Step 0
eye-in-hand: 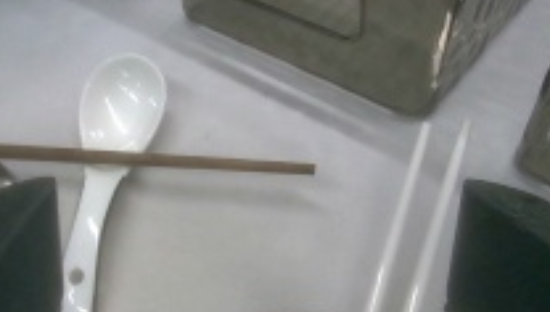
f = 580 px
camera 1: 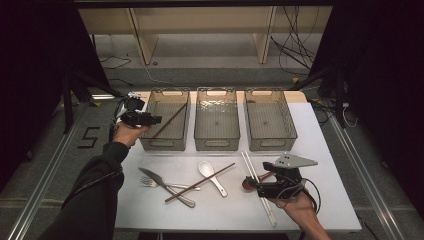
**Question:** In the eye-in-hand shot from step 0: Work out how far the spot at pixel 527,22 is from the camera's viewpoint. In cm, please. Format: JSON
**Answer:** {"answer_cm": 30.9}

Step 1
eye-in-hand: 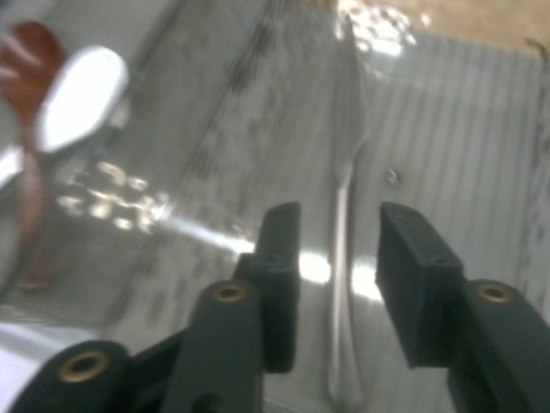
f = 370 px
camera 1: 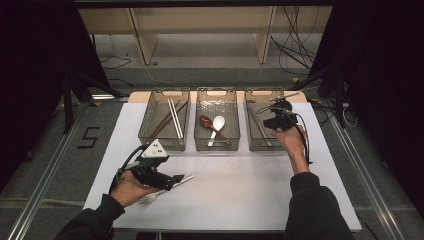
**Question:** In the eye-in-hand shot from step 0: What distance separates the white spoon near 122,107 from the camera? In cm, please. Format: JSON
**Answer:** {"answer_cm": 26.8}

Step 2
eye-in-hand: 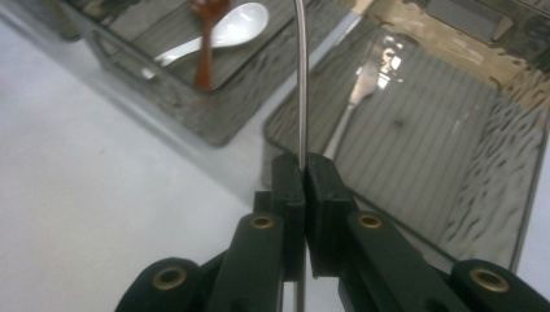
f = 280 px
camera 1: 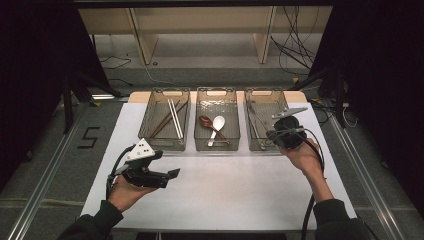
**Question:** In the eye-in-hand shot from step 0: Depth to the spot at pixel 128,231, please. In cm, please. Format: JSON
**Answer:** {"answer_cm": 23.6}

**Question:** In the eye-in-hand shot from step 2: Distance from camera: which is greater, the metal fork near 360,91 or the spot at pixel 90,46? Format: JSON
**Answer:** {"answer": "metal fork near 360,91"}

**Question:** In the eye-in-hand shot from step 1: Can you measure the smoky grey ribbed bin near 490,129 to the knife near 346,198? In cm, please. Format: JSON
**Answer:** {"answer_cm": 9.8}

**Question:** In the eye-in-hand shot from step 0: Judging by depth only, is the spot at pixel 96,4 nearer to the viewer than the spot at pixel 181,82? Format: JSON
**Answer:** {"answer": false}

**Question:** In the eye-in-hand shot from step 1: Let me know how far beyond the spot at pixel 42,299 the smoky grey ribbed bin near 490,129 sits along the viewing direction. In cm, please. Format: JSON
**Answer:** {"answer_cm": 6.9}

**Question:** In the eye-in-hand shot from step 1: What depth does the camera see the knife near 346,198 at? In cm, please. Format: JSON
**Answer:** {"answer_cm": 20.6}

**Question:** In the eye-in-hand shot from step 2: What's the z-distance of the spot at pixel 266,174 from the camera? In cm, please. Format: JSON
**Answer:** {"answer_cm": 23.5}

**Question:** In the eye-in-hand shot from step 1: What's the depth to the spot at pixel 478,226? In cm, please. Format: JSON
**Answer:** {"answer_cm": 19.2}

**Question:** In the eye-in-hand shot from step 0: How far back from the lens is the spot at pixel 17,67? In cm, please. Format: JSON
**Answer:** {"answer_cm": 31.0}

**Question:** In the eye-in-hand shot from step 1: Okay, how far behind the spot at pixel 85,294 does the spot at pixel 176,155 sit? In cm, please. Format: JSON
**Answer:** {"answer_cm": 3.7}

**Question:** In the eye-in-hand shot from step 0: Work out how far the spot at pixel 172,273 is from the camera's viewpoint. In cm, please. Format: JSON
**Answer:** {"answer_cm": 22.2}

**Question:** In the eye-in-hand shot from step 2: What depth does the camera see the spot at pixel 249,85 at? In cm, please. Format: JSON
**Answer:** {"answer_cm": 21.1}

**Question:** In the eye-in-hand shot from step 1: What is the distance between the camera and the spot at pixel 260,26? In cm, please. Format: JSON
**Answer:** {"answer_cm": 25.0}

